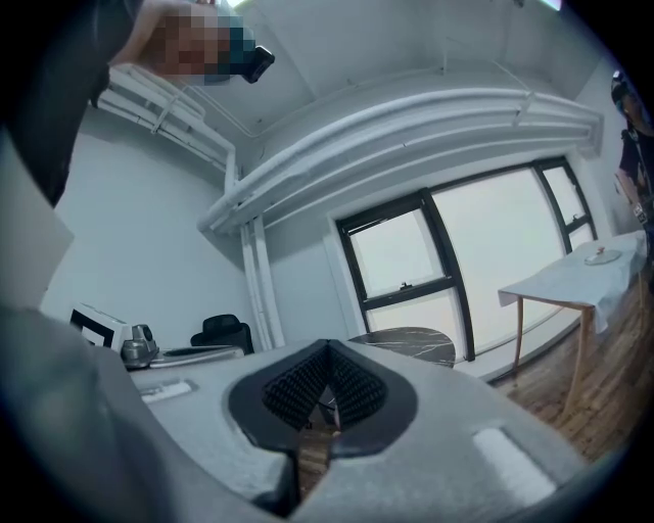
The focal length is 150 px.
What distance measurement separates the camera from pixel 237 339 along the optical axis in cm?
116.8

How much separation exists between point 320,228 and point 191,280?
1.218 metres

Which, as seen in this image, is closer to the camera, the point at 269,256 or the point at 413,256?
the point at 413,256

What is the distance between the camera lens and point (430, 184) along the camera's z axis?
3.928 ft

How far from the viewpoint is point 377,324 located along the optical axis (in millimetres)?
1424

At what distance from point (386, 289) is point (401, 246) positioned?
43.7 centimetres

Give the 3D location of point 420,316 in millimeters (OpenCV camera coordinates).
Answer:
(864, 501, 1283)

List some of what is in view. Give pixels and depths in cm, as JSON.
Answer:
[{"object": "marble table", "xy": [409, 341], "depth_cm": 77.7}]

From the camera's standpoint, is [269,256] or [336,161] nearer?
[336,161]

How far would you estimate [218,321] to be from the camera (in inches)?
42.64

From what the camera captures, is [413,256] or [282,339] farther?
[413,256]

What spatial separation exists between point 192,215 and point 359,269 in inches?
68.62

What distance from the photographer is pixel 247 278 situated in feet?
4.362

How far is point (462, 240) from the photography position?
1.158 metres

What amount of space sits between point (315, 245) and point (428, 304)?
118.3 centimetres

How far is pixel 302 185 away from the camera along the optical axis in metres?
1.124

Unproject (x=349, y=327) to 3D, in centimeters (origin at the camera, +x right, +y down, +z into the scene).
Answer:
(17.2, 51.6, 117.1)

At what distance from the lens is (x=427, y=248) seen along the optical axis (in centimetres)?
130.9
